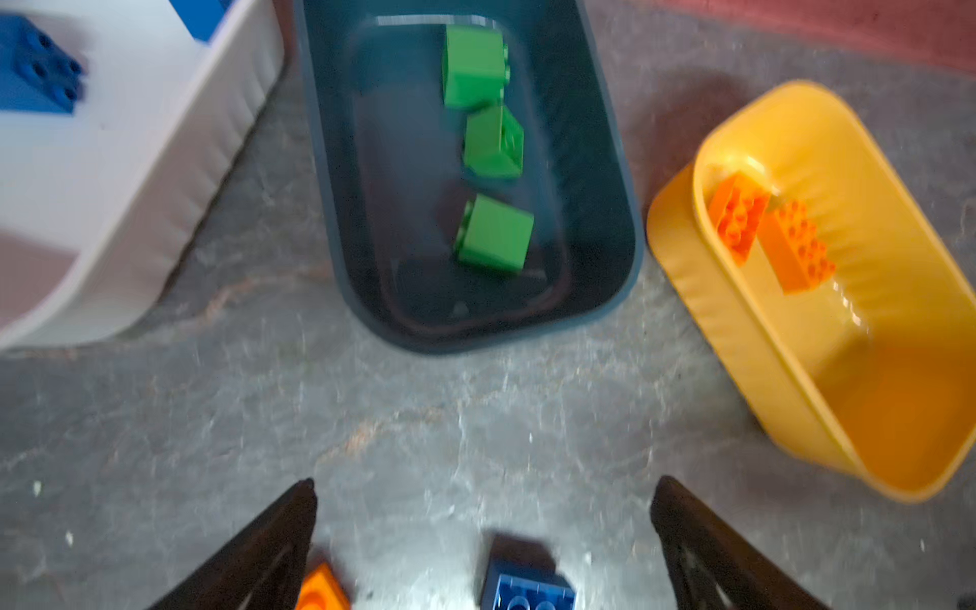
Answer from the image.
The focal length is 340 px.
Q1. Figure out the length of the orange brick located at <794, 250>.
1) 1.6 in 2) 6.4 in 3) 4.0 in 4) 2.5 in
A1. 4

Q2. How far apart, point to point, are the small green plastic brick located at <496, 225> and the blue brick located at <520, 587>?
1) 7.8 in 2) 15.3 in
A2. 1

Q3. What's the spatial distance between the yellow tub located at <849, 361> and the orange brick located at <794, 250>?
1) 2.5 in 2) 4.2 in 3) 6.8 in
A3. 2

